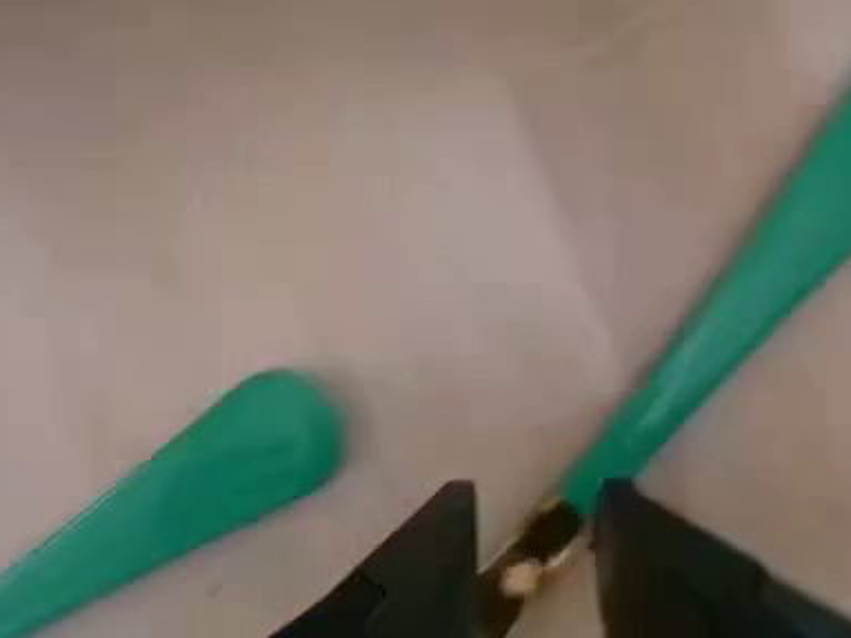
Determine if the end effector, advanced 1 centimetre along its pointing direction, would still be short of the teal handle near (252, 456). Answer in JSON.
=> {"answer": true}
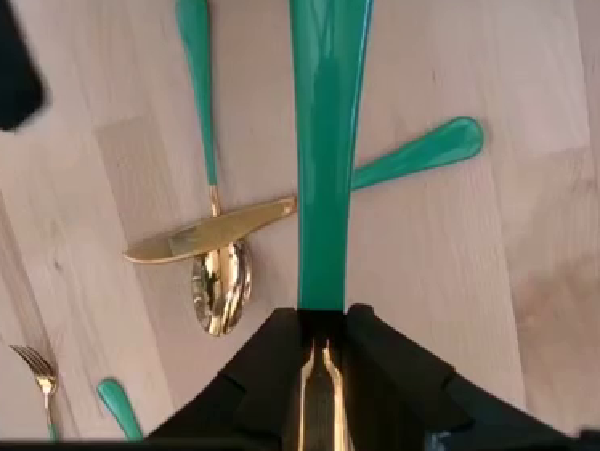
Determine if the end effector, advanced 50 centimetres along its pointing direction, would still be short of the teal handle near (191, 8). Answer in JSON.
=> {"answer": false}
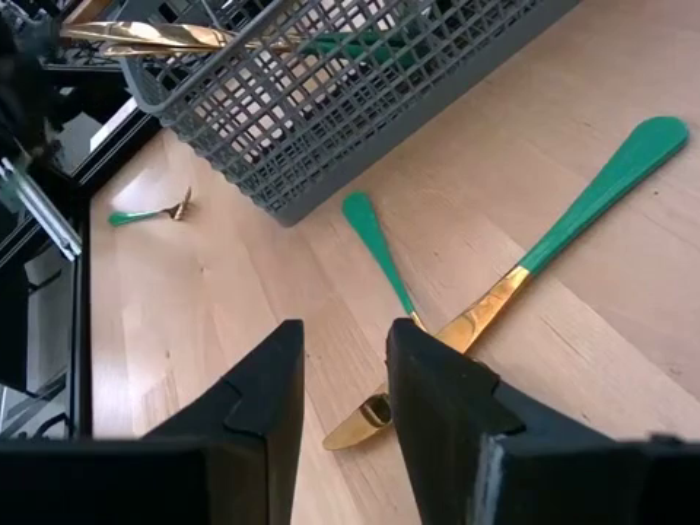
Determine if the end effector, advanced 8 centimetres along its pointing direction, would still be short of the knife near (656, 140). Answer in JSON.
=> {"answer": true}
